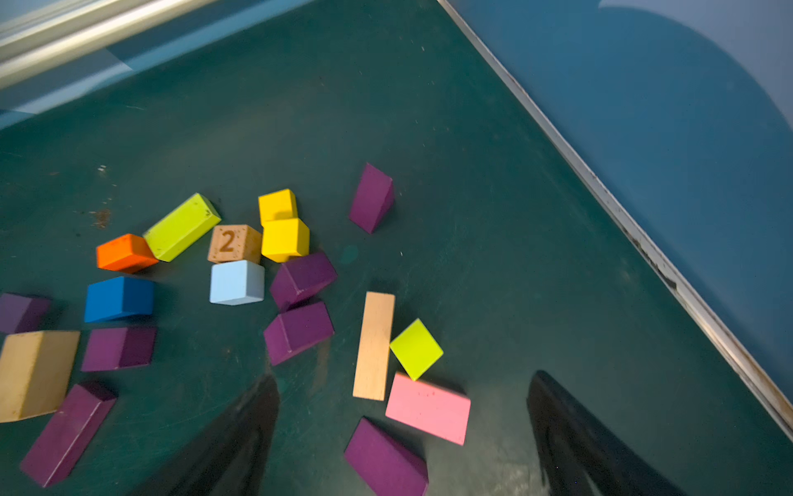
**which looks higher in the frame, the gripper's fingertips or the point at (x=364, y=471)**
the gripper's fingertips

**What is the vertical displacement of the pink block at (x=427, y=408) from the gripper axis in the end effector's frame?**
11.5cm down

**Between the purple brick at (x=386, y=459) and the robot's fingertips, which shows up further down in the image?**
the purple brick at (x=386, y=459)

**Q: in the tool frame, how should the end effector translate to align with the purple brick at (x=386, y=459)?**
0.8cm left and 13.6cm down

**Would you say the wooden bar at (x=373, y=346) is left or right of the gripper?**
left

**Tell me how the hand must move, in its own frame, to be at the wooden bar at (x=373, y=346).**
2.0cm left, 8.8cm down and 10.2cm forward

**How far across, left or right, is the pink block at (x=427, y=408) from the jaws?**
2.3cm right

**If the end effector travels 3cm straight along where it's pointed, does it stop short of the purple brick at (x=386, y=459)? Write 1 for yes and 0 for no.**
1

